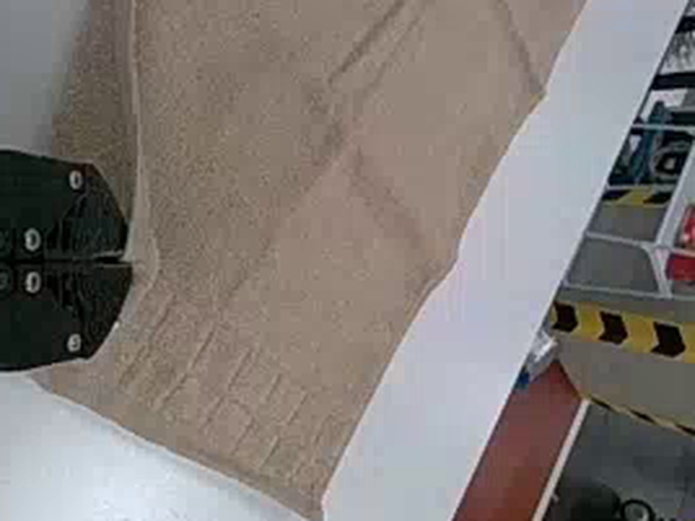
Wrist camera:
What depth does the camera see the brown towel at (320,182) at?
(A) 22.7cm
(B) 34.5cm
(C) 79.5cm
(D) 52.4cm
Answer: B
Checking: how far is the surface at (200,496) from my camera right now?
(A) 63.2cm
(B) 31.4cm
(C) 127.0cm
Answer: B
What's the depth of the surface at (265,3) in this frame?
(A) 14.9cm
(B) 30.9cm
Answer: B
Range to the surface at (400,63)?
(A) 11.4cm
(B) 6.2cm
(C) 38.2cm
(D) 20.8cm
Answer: C
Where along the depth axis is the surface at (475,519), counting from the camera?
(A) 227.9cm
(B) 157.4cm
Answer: A
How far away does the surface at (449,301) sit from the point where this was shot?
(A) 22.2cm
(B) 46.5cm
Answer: B
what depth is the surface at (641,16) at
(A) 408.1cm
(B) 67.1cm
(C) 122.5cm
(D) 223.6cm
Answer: B
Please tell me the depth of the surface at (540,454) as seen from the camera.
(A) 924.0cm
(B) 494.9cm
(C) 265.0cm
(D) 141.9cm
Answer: C
